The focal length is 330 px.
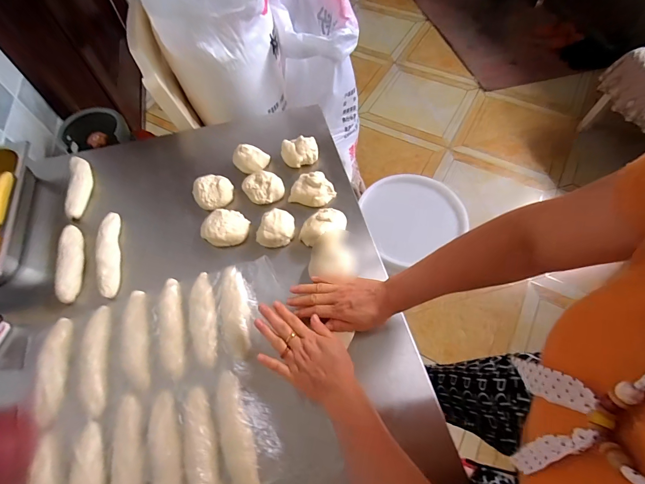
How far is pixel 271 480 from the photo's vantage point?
17.26 inches

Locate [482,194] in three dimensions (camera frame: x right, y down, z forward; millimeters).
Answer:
(753, -225, 1564)

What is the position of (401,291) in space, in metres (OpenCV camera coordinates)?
(0.117, 0.073, 0.487)

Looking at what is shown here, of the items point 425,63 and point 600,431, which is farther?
point 425,63

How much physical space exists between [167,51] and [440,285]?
797 mm

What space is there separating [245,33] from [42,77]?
0.731 meters

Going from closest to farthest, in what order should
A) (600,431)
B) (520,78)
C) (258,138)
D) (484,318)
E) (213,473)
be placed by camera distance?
(600,431) < (213,473) < (258,138) < (484,318) < (520,78)

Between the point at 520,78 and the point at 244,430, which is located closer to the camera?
the point at 244,430

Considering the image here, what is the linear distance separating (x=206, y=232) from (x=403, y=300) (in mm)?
369

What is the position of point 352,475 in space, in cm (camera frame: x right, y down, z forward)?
(3.2, 25.0, 35.5)

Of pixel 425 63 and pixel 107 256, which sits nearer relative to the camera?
pixel 107 256

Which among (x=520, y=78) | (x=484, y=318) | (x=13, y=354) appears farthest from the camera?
(x=520, y=78)

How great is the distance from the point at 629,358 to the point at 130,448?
21.90 inches

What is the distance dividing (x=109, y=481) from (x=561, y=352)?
54.9cm

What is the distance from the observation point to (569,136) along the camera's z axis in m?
1.646

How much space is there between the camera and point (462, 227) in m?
1.040

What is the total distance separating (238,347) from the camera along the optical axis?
1.683 ft

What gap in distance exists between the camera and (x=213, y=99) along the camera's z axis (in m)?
0.799

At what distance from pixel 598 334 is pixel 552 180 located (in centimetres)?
165.0

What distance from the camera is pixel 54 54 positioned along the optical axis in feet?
4.171

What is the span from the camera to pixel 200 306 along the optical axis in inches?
21.45

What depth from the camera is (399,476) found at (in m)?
0.344

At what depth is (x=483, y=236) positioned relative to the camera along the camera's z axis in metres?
0.403
